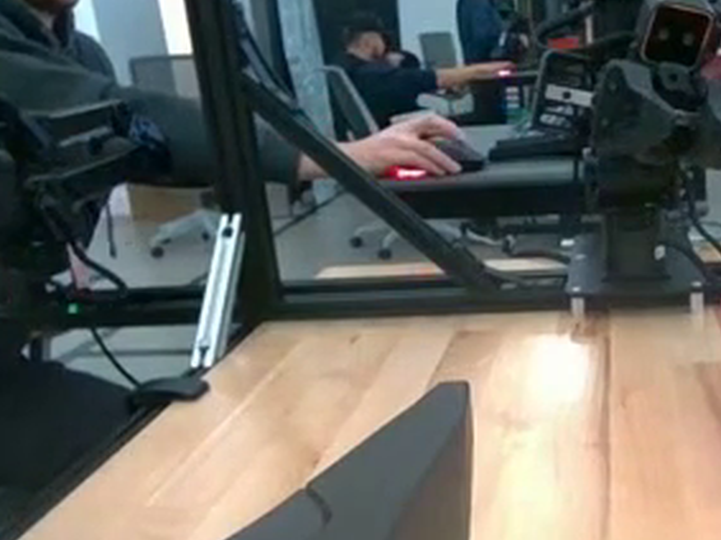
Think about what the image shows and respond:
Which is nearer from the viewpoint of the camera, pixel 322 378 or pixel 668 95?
pixel 668 95

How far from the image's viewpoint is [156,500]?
1.739 feet

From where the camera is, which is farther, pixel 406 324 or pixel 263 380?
pixel 406 324

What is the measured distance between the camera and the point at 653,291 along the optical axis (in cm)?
70.3

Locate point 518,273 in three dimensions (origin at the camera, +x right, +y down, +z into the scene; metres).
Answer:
(0.160, 0.004, 0.816)

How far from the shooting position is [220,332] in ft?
2.516

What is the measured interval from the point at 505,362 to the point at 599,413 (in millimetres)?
120

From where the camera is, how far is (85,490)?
558 millimetres

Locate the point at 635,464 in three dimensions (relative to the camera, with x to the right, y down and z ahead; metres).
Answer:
(0.163, 0.116, 0.469)

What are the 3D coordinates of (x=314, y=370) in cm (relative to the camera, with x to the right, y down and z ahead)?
(-3.3, 8.2, 69.4)

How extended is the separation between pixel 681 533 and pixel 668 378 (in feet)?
0.637

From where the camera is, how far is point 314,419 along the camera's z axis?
0.607 metres

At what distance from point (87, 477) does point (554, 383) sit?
0.318 m

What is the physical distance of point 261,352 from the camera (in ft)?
2.472

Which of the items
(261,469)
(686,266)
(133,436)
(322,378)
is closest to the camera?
(261,469)

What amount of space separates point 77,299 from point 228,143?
0.248m

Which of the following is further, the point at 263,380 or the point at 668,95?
the point at 263,380

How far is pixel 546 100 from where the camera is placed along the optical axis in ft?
1.823

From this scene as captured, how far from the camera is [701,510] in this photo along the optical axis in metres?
0.413

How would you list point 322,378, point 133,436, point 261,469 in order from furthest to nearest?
point 322,378
point 133,436
point 261,469

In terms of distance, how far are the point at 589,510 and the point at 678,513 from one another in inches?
1.89

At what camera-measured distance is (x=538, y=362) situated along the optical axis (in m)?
0.638

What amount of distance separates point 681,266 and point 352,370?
0.320 m
